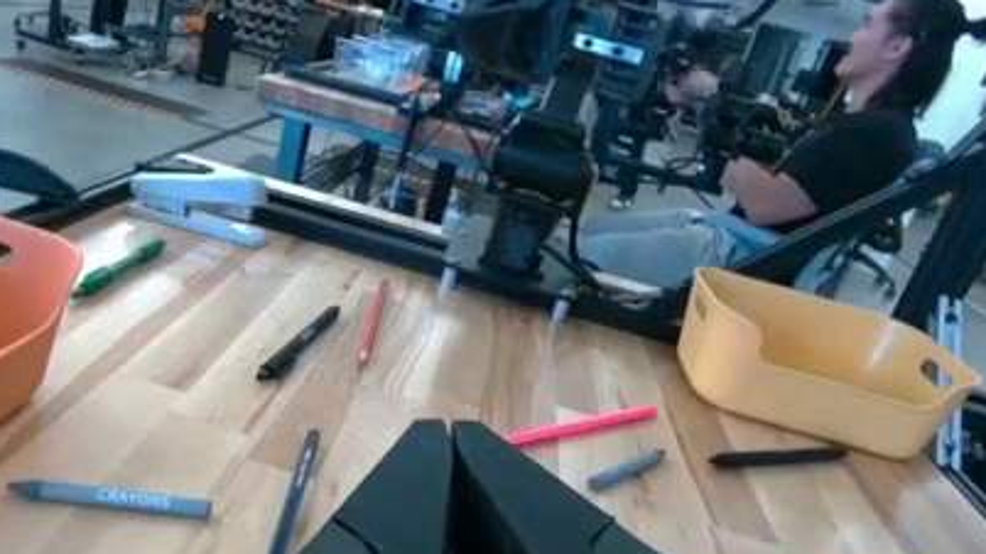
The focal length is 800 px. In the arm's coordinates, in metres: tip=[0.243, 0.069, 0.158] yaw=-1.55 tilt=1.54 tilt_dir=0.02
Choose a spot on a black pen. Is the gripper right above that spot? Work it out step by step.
Black pen: pixel (280, 361)
Spot straight below the gripper: below the image
Gap right in the image ~ -0.044 m
Gap up in the image ~ 0.371 m
Image right, in the arm's axes = (cos(yaw), sin(yaw)) = (cos(-1.55), sin(-1.55)) = (0.021, -1.000)
Image up, in the arm's axes = (-sin(yaw), cos(yaw)) = (1.000, 0.021)
Move = gap right * image right + gap up * image up = -0.044 * (0.021, -1.000) + 0.371 * (1.000, 0.021) = (0.370, 0.052) m
Target = tip + move = (0.243, 0.069) + (0.370, 0.052) = (0.613, 0.121) m
Distance to move = sqrt(0.370**2 + 0.052**2) = 0.374 m
Lined up (within 0.02 m)? 0.374 >= 0.02, so no
